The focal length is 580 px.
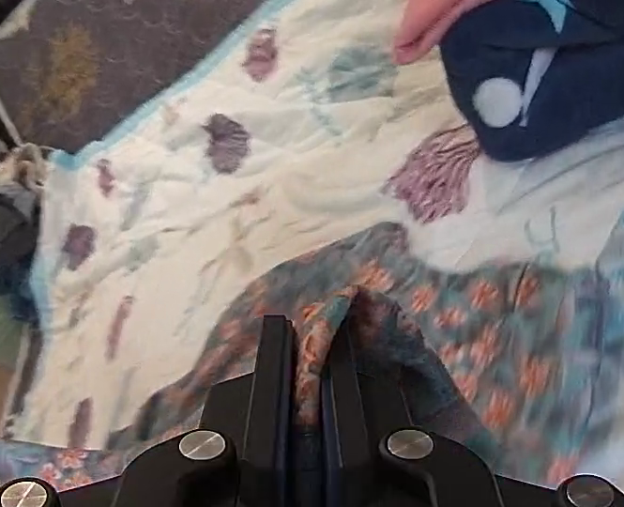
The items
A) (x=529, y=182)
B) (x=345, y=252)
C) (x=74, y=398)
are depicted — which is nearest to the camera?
(x=529, y=182)

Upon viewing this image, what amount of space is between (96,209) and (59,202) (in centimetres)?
12.0

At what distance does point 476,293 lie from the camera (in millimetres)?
307

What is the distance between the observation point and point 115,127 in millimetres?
1249

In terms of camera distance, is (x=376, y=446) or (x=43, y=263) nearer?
(x=376, y=446)

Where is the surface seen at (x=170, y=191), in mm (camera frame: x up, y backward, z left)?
(106, -988, 247)

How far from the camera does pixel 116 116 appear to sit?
1243mm

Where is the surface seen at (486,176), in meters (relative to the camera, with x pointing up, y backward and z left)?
(0.048, -0.360, -0.113)

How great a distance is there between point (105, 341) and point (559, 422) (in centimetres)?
74.8

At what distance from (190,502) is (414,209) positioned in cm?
33.9

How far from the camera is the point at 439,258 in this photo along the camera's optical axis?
0.354m

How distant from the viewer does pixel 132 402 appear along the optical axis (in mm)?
562

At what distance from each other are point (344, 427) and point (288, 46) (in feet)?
2.618

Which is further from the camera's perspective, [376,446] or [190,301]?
[190,301]

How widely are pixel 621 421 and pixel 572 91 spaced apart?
187mm

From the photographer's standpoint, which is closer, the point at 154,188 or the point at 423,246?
the point at 423,246

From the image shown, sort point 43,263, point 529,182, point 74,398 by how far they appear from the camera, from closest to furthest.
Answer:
point 529,182
point 74,398
point 43,263

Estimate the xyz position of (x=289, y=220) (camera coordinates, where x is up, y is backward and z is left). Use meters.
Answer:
(0.030, -0.529, 0.021)

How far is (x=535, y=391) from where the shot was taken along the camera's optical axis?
245 millimetres

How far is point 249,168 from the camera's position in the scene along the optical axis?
838mm

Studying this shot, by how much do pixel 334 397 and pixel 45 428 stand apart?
42.14 inches

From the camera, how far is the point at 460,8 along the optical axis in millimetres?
295

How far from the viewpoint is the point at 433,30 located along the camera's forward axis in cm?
31.0
